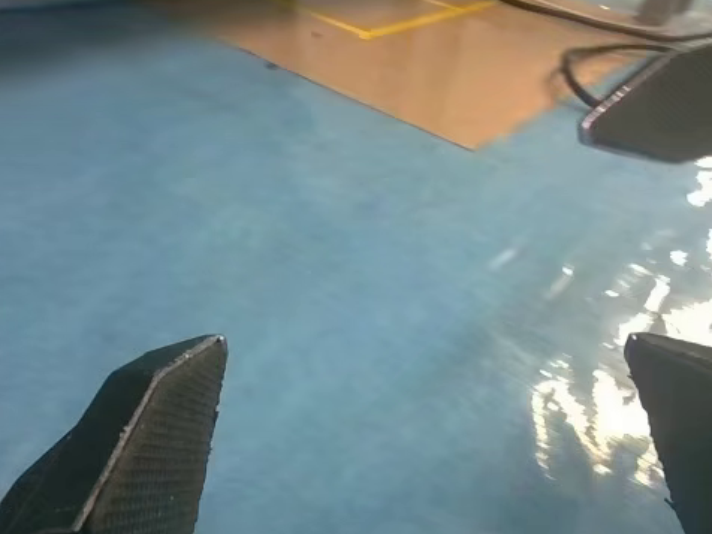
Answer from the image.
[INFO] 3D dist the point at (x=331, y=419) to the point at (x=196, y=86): 26 centimeters
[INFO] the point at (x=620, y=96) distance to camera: 13 centimeters
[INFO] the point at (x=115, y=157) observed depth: 28 centimeters
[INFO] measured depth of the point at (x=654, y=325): 22 centimeters
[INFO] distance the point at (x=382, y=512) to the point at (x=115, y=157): 21 centimeters
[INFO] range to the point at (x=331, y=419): 17 centimeters
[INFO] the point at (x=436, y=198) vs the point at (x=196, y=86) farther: The point at (x=196, y=86)
